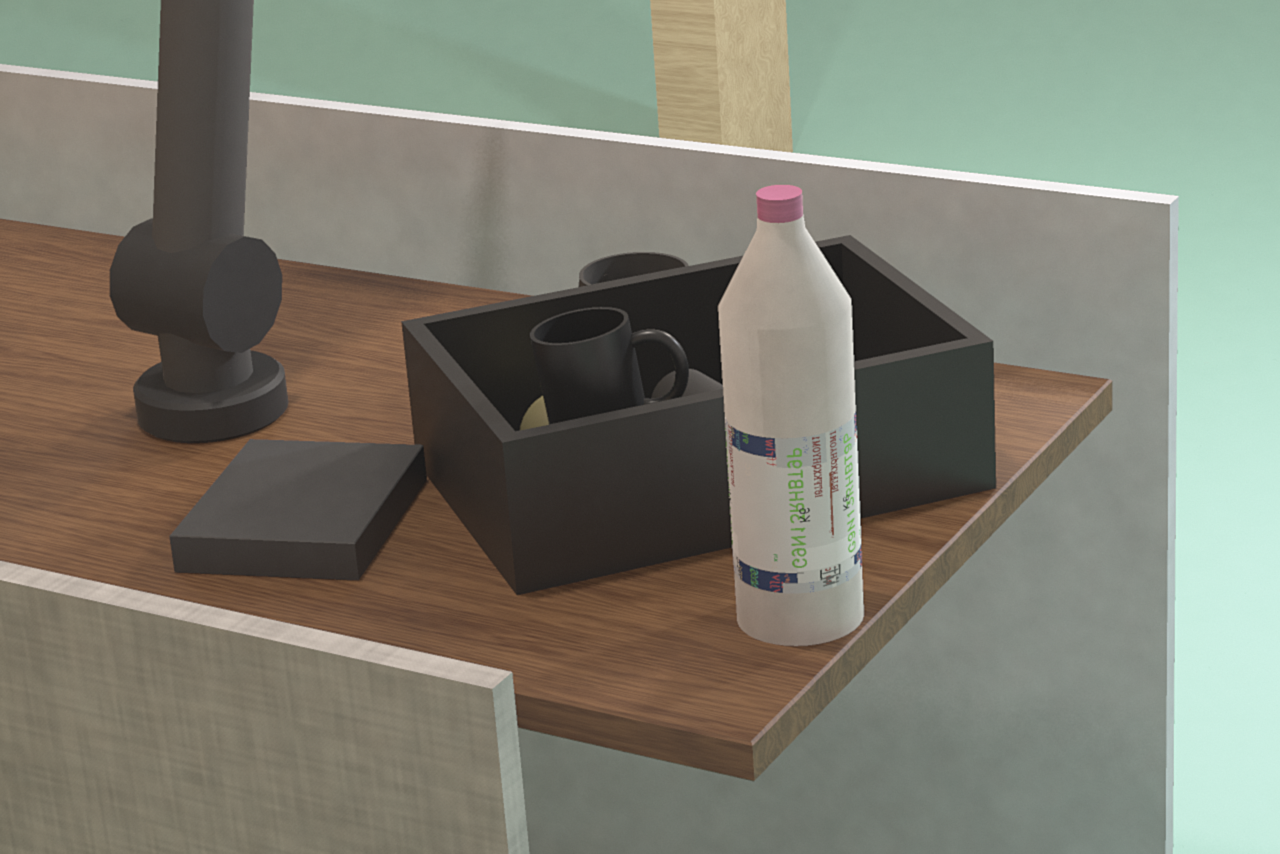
1. How far from the camera would you say the bottle at column 791, row 434 is in m?
About 1.93 m.
2. Give an estimate of the distance between the point at column 1139, row 730 and the bottle at column 791, row 434. Report lengths in m.
About 0.82 m.
3. How far are the point at column 1183, row 308 and the mug at column 596, row 363 from each other in m?
About 2.38 m.
4. Distance of the box at column 300, row 510 relative to the point at column 207, row 508 in m?
About 0.07 m.
5. Length of the straight line joining the point at column 813, row 743 and the point at column 357, row 553 in m?
About 0.81 m.
